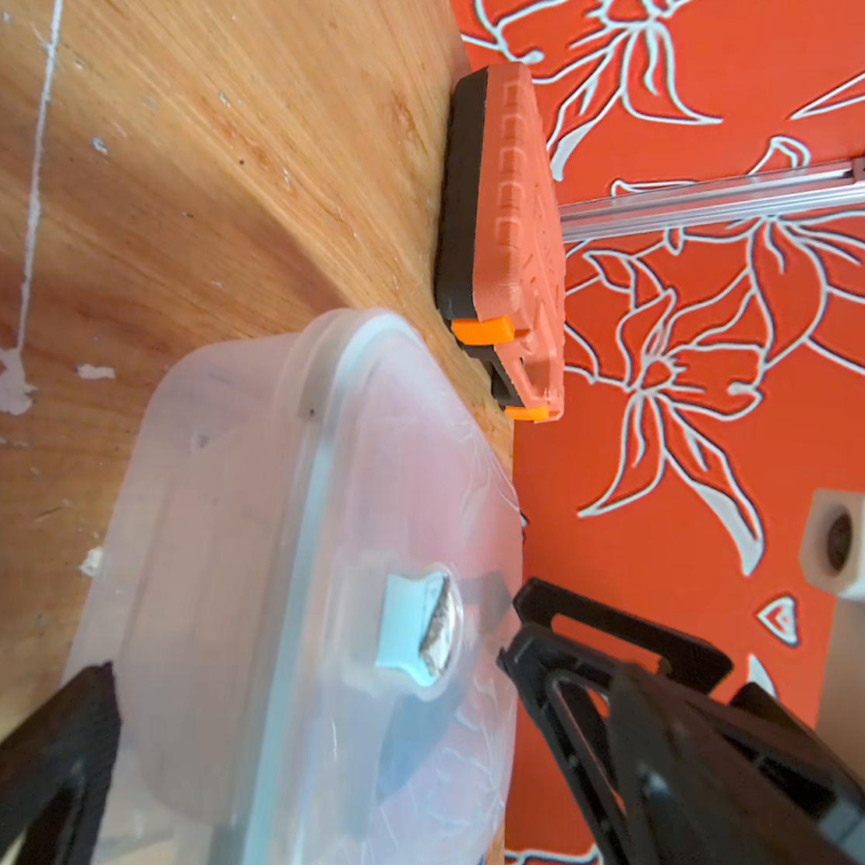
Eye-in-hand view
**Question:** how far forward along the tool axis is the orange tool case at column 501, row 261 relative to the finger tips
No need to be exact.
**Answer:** 11 inches

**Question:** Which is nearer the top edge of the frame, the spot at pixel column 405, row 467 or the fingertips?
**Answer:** The spot at pixel column 405, row 467

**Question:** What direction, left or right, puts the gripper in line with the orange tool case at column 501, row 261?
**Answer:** Right

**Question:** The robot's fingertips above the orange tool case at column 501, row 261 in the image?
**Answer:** No

